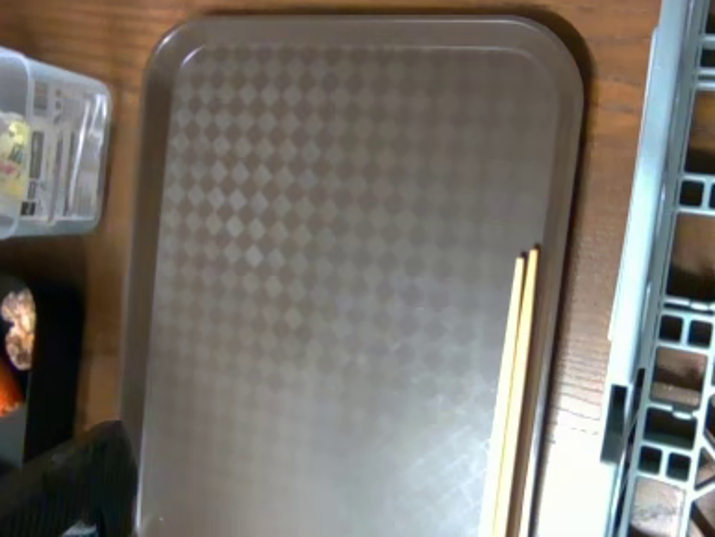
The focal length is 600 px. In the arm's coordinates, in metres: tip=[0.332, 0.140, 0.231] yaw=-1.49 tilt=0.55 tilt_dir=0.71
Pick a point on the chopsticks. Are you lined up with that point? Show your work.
Chopsticks: pixel (514, 382)
Going straight down, the gripper lands at: (605, 320)
Error right in the picture ≈ -0.049 m
Error up in the picture ≈ -0.036 m
Picture right, in the arm's axes = (cos(yaw), sin(yaw)) = (cos(-1.49), sin(-1.49)) = (0.081, -0.997)
Picture up, in the arm's axes = (-sin(yaw), cos(yaw)) = (0.997, 0.081)
Move = error right * picture right + error up * picture up = -0.049 * (0.081, -0.997) + (-0.036) * (0.997, 0.081) = (-0.040, 0.046) m
Target = tip + move = (0.332, 0.140) + (-0.040, 0.046) = (0.292, 0.186) m
Distance to move = sqrt((-0.040)^2 + 0.046^2) = 0.061 m
Lined up (within 0.02 m)? 0.061 >= 0.02, so no
